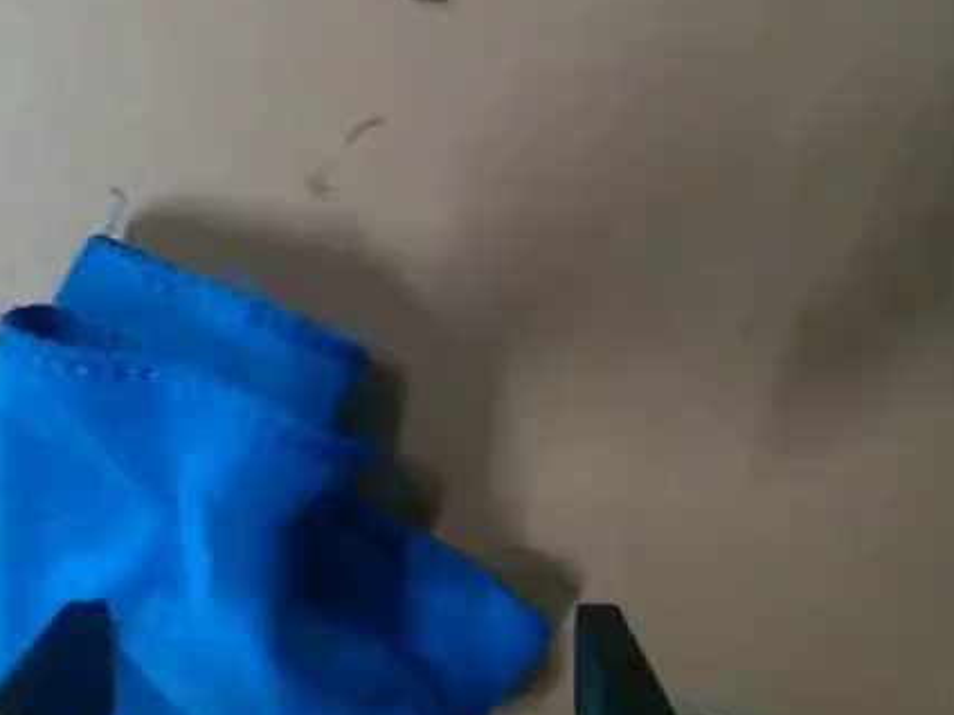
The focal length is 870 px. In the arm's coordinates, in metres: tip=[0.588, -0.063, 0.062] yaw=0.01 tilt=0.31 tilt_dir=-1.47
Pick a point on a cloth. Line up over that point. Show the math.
Cloth: at (205, 556)
Where the gripper would land: (354, 447)
Offset right in the picture ≈ -0.027 m
Offset up in the picture ≈ 0.003 m
Picture right, in the arm's axes = (cos(yaw), sin(yaw)) = (cos(0.01), sin(0.01)) = (1.000, 0.010)
Picture up, in the arm's axes = (-sin(yaw), cos(yaw)) = (-0.010, 1.000)
Move = offset right × picture right + offset up × picture up = -0.027 × (1.000, 0.010) + 0.003 × (-0.010, 1.000) = (-0.027, 0.003) m
New position = tip + move = (0.588, -0.063) + (-0.027, 0.003) = (0.561, -0.060) m
Distance to move = √((-0.027)² + 0.003²) = 0.027 m
Lined up before moving (within 0.02 m)? 0.027 ≥ 0.02, so no
